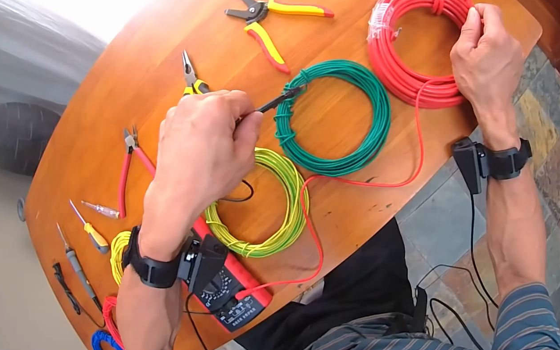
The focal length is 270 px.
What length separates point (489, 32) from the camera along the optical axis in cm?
18.7

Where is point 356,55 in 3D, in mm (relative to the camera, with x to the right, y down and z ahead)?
(100, -157, 325)

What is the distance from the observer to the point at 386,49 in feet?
0.917

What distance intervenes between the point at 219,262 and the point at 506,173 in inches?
12.60

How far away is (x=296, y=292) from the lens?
33.7cm

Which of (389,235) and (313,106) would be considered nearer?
(313,106)

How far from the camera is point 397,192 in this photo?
30.8cm

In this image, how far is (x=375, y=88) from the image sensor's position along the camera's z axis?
0.298 metres

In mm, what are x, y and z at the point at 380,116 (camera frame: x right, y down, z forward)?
(117, -67, 300)

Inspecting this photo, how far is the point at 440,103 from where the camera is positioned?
268 mm

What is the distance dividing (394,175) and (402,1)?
0.734 ft

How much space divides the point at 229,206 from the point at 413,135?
0.826ft

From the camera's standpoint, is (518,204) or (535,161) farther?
(535,161)

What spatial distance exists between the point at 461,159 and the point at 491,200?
70 millimetres

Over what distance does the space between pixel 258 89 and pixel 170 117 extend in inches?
6.43

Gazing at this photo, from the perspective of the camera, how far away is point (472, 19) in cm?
21.3

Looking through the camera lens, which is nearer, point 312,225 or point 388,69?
point 388,69

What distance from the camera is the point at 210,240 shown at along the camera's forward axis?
0.841ft

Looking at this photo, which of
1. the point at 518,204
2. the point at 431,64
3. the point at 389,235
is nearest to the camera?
the point at 518,204

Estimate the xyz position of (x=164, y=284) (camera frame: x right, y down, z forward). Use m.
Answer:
(-0.111, 0.107, 0.231)

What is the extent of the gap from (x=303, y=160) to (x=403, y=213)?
0.787 metres

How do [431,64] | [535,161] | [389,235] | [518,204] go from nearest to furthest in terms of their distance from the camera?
[518,204] → [431,64] → [389,235] → [535,161]

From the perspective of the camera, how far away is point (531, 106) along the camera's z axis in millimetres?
801
